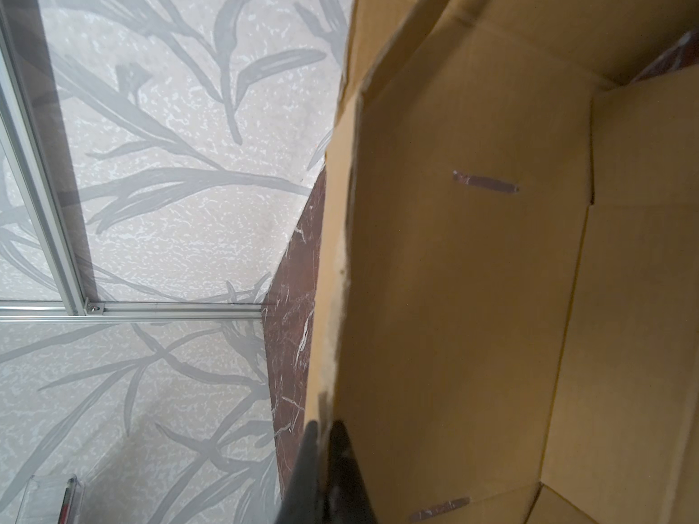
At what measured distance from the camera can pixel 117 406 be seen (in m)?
0.573

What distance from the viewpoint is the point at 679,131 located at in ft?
0.487

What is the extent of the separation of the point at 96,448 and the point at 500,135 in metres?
0.763

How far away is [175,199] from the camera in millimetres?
497

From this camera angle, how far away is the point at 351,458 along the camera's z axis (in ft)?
0.252

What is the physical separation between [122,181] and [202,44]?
0.240 metres

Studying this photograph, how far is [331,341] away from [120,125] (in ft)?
1.556

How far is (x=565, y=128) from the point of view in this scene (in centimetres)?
16.4

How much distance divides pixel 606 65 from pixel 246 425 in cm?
75.4

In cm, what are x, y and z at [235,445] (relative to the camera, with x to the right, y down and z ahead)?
(-24.6, 36.9, 63.4)

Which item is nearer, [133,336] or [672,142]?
[672,142]

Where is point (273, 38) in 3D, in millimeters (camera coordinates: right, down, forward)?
(-96, -258, 367)

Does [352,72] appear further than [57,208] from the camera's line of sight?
No

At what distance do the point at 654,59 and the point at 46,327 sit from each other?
0.921 m

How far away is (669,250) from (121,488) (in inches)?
30.26

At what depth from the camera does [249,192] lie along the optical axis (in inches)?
20.82

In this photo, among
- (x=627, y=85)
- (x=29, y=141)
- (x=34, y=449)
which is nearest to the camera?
(x=627, y=85)

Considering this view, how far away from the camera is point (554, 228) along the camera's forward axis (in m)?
0.168

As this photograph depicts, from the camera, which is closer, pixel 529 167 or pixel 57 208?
pixel 529 167

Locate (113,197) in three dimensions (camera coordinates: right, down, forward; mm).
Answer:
(-384, -99, 459)

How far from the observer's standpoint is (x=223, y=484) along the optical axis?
588mm

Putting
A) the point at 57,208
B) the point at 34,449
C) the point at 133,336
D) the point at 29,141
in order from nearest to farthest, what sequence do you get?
the point at 29,141
the point at 57,208
the point at 34,449
the point at 133,336

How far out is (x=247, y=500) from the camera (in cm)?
59.4
